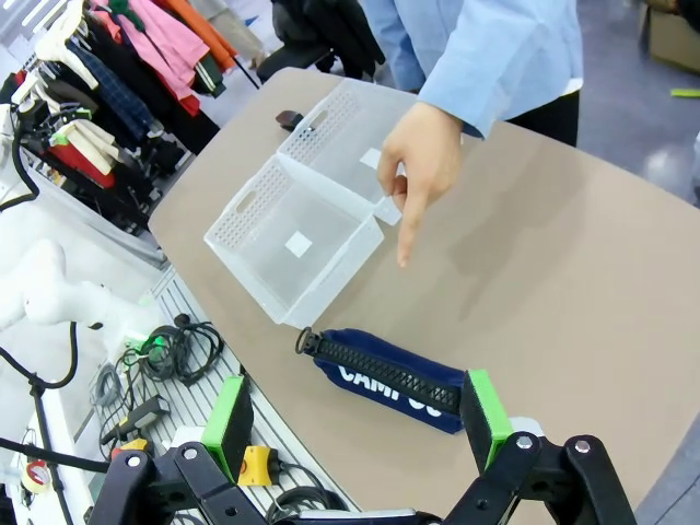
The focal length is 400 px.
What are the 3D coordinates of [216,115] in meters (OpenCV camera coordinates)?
(-1.082, -1.239, 2.908)

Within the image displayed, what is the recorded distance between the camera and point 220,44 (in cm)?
170.7

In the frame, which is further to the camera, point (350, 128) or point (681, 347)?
point (350, 128)

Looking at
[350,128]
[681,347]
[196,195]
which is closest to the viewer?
[681,347]

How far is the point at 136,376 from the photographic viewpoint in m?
0.882

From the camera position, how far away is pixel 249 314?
0.682m

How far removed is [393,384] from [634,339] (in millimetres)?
299

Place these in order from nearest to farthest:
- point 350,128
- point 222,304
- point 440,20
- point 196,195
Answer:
point 440,20, point 222,304, point 350,128, point 196,195

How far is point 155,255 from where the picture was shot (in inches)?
98.53

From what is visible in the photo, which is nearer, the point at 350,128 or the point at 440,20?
the point at 440,20

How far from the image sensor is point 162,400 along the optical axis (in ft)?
2.792

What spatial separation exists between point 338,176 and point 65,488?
109.1 cm

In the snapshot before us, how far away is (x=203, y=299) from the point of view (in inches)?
29.82

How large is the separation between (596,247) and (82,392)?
8.251 feet

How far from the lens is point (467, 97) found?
38.1 cm

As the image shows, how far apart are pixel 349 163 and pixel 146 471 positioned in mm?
696

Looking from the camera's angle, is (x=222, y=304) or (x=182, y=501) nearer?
(x=182, y=501)

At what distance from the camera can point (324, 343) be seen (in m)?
0.480

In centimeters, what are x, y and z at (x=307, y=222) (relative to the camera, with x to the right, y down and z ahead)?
(-7.7, -8.5, 71.2)

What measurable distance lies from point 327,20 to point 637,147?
5.315ft

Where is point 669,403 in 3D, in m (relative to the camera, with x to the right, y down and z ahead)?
(0.368, 0.154, 0.333)

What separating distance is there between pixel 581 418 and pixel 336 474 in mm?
321

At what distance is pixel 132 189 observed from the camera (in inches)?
108.53
